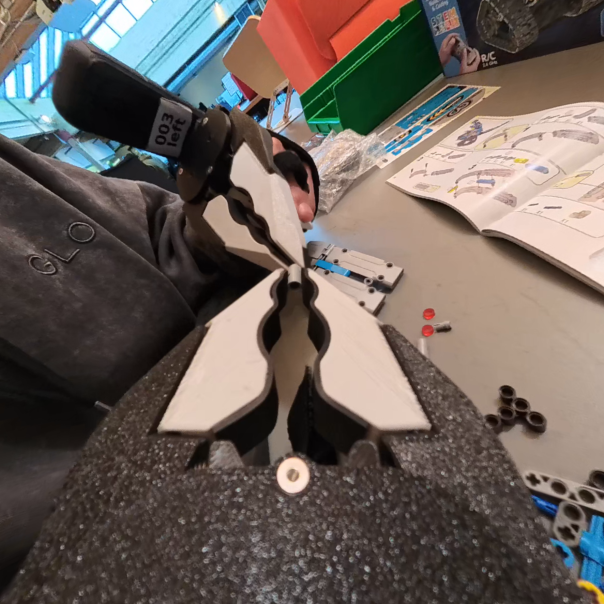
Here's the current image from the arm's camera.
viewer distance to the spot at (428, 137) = 37.9cm
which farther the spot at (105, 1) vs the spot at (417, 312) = the spot at (105, 1)
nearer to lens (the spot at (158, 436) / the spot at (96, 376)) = the spot at (158, 436)
